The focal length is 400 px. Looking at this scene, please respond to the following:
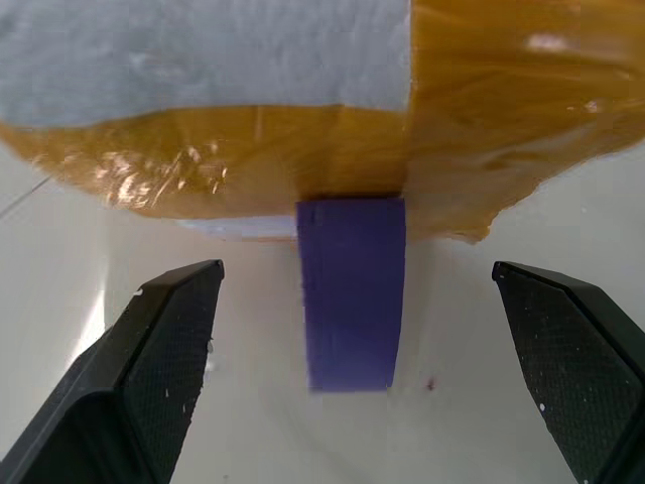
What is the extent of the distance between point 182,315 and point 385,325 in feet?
0.15

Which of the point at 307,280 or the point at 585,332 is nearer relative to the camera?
the point at 585,332

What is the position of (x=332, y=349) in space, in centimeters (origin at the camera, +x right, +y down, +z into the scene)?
(0.2, 2.7, 10.0)

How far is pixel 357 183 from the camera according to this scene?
3.15 inches

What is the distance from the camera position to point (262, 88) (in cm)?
5.9

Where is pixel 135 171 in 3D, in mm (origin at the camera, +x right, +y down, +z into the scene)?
(-36, -14, 77)

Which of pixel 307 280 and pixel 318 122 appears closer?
pixel 318 122

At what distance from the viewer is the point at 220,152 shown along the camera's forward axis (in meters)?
0.07

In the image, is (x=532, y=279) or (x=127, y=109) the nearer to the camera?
(x=127, y=109)

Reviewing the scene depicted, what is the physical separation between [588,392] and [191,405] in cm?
7.4

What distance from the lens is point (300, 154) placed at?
70 millimetres

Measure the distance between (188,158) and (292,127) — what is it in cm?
2.1

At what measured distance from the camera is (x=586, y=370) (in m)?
0.07

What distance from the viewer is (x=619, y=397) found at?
61 millimetres

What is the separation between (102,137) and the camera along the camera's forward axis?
2.68 inches

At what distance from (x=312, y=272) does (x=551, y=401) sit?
0.06 meters

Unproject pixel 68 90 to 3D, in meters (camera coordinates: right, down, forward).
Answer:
(-0.040, -0.024, 0.061)

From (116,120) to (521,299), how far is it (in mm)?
89

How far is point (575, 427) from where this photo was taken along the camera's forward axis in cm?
7.2

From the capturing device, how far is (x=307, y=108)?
0.06 m
